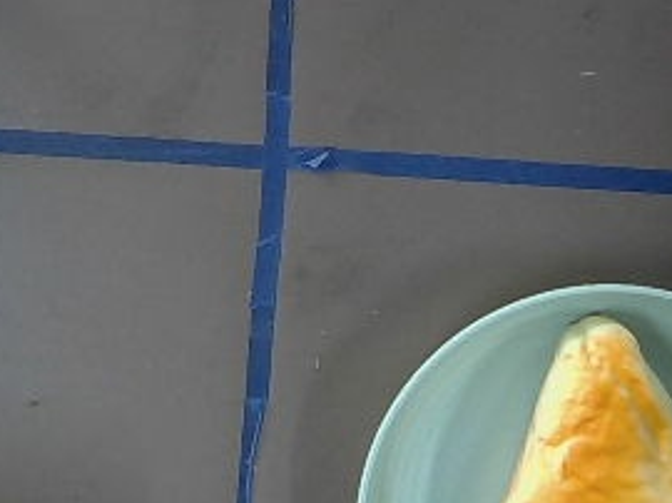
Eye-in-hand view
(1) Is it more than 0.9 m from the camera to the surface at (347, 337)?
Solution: No.
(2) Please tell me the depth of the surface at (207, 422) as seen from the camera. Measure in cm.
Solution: 49 cm from the camera.
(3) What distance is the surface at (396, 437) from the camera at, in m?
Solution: About 0.48 m from the camera.
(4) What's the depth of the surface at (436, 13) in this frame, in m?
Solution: That's 0.46 m.
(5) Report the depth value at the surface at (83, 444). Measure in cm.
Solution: It's about 49 cm away.
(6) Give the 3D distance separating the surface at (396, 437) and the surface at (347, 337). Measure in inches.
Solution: 2 in
